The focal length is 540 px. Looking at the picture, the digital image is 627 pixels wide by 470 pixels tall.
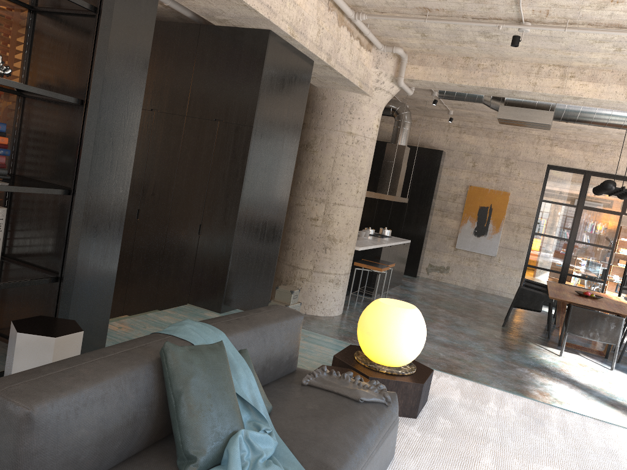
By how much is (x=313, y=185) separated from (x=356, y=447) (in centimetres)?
532

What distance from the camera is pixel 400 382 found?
3373 millimetres

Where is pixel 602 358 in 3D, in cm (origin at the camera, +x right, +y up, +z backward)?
(432, -185, -813)

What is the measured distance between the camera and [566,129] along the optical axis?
11211mm

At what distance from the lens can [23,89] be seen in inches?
106

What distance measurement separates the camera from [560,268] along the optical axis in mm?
12175

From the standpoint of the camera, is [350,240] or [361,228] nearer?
[350,240]

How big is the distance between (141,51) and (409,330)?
2.40 metres

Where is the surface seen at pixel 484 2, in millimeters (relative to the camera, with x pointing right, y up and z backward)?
(1534, 2091, -4885)

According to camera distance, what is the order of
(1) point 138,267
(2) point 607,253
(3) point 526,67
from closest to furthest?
(1) point 138,267 < (3) point 526,67 < (2) point 607,253

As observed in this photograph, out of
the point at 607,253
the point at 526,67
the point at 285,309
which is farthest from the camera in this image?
the point at 607,253

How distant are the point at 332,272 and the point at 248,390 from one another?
5359 mm

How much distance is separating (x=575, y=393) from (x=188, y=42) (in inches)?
220

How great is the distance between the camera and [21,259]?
336 centimetres

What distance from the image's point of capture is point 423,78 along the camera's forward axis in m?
6.96

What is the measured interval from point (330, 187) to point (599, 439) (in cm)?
443

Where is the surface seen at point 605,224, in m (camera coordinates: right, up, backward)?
(6.35, 0.22, -11.82)

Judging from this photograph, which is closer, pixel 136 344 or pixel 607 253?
pixel 136 344

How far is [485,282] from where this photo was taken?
12.6 m

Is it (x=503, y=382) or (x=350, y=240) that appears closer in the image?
(x=503, y=382)

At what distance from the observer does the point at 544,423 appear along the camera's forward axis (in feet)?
12.4

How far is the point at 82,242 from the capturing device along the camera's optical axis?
10.5 feet

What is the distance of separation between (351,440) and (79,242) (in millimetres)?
1980
